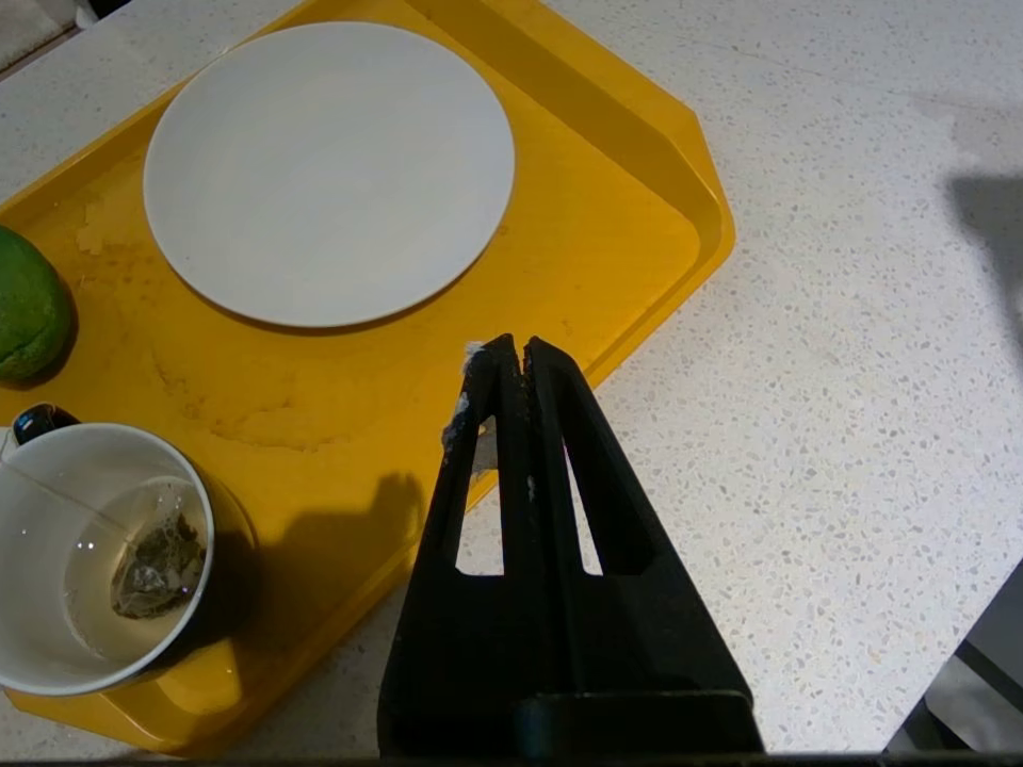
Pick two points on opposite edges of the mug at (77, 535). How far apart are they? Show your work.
Physical size: about 9.4 cm
Edge pixels: (77, 425), (77, 696)
Apparent size = 696 - 425 = 271 px
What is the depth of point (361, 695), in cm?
30.2
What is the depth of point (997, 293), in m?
0.377
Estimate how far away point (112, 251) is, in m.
0.385
